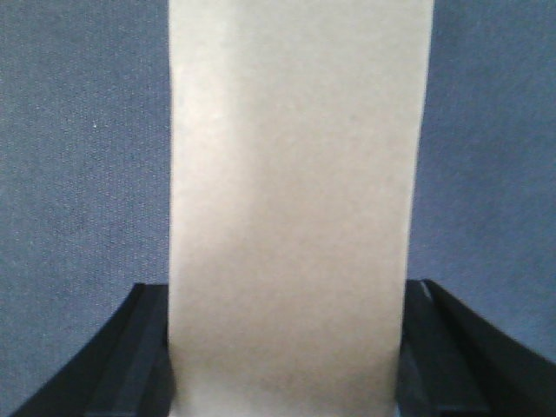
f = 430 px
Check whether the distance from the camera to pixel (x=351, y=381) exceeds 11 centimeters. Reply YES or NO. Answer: NO
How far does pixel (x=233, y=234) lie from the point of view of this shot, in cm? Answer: 8.3 centimeters
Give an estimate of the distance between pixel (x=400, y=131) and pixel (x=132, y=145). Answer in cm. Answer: 19.7 centimeters
